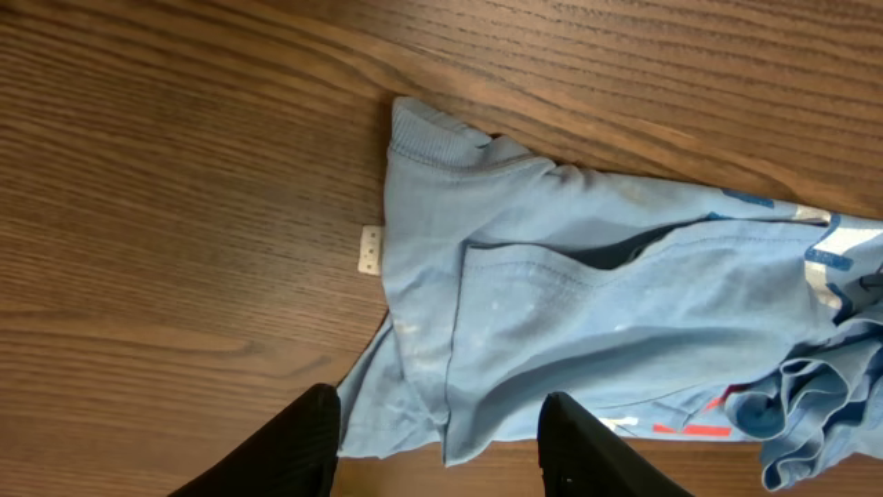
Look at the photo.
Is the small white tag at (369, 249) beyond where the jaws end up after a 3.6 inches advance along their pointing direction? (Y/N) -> Y
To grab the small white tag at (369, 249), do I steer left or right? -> To center on the small white tag at (369, 249), the arm must translate left.
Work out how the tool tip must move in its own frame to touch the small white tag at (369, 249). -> The hand-frame displacement from the fingertips to the small white tag at (369, 249) is 1.4 inches to the left, 0.9 inches down and 4.8 inches forward.
